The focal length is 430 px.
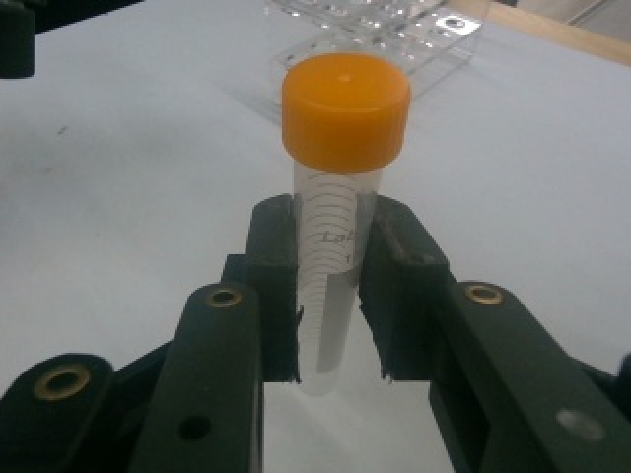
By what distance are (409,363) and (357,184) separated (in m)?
0.04

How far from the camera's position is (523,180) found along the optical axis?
0.873 feet

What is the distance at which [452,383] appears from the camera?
74 mm

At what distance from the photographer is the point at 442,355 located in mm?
78

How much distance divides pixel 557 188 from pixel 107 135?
0.29 m

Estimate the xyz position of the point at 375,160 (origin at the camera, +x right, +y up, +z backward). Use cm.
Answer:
(0.9, 1.2, -6.7)

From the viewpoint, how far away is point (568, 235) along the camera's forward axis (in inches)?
9.38

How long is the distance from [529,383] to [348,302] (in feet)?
0.16

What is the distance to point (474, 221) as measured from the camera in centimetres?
24.2

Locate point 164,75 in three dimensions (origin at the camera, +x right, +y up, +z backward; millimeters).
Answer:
(-119, 127, -332)

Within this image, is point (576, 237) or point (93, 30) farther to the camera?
point (93, 30)

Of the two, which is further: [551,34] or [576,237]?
[551,34]

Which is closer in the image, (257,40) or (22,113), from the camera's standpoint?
(22,113)

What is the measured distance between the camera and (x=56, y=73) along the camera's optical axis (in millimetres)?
330

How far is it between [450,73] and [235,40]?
0.18m

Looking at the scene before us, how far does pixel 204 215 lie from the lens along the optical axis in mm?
238

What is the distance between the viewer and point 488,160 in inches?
10.90
